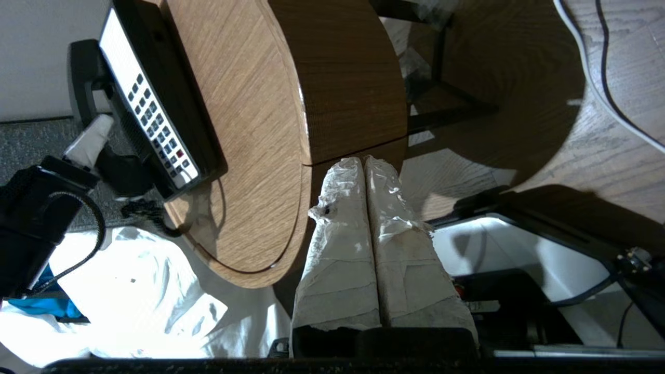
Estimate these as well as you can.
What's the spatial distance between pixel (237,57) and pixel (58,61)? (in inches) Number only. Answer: 19.1
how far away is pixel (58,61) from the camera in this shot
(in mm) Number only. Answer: 586
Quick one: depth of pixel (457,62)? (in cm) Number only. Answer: 79.1
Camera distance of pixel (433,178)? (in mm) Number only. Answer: 920
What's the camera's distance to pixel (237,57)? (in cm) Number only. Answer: 31.6
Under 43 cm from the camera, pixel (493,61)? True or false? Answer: False
